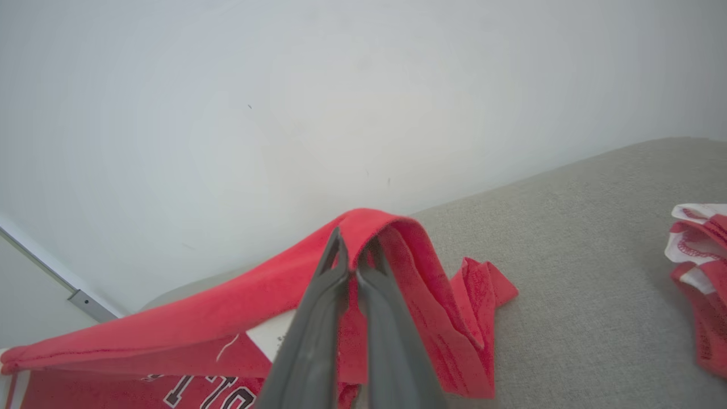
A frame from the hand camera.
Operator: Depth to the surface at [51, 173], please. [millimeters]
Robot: 648
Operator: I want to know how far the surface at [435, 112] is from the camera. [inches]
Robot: 18.7
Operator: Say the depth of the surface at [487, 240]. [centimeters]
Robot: 30.5
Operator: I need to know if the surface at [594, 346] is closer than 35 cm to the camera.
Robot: Yes.
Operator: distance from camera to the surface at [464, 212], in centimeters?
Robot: 37.0
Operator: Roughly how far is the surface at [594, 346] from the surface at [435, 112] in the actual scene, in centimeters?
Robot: 38.6
